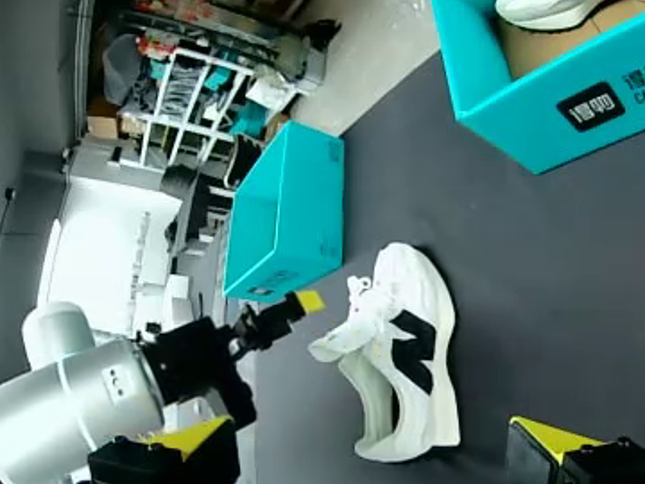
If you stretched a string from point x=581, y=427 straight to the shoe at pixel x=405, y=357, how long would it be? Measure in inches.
8.3
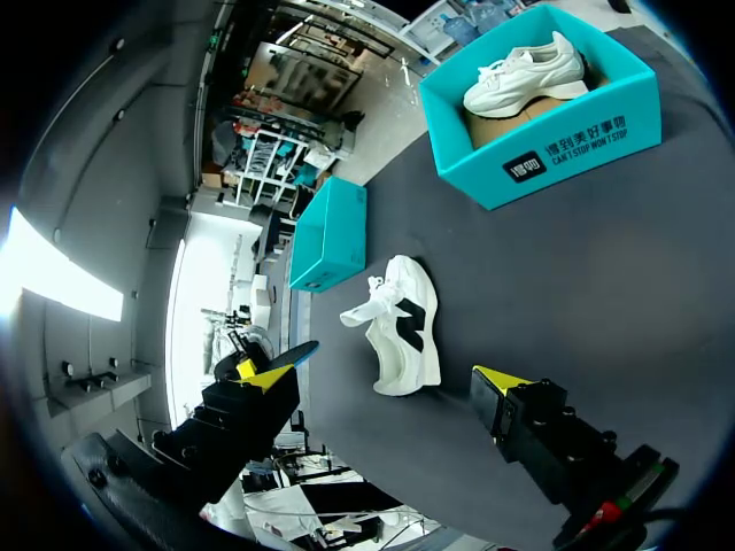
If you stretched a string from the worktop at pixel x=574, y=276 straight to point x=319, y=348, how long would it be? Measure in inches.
35.1
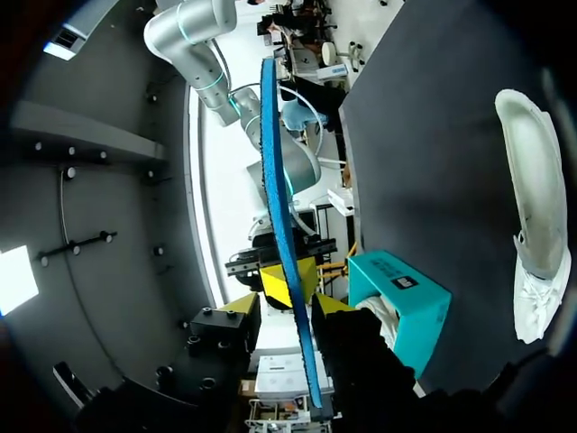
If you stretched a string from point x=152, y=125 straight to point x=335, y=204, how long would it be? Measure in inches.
137.0
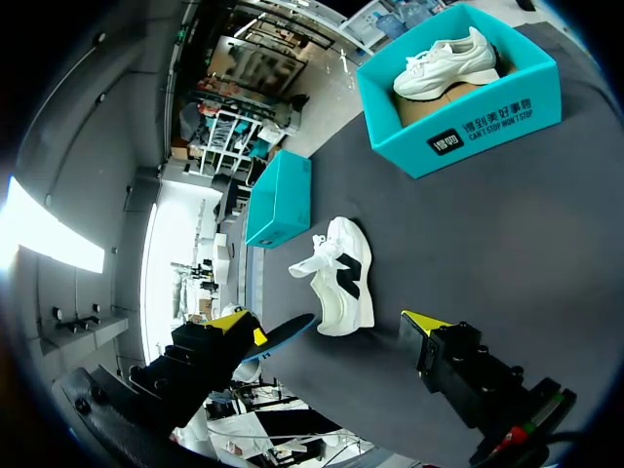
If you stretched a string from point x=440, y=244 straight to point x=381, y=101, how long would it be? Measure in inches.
13.9
